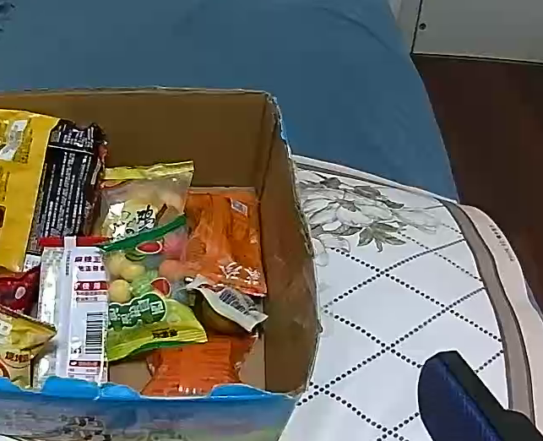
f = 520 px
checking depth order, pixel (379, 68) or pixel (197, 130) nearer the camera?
Pixel (197, 130)
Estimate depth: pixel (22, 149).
15.5in
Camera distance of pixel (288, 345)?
13.4in
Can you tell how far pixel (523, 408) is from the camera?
14.3in
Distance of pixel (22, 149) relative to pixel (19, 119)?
1.2in
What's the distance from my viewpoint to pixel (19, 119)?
15.9in
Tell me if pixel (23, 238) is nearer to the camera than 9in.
No
